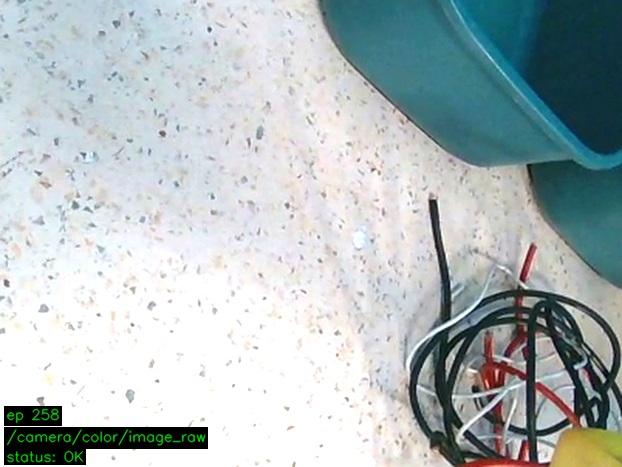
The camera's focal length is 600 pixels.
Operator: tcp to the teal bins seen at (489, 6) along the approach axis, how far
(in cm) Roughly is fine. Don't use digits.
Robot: Twenty-eight centimetres.
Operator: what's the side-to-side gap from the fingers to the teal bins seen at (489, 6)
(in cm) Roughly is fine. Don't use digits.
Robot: Right by thirteen centimetres.
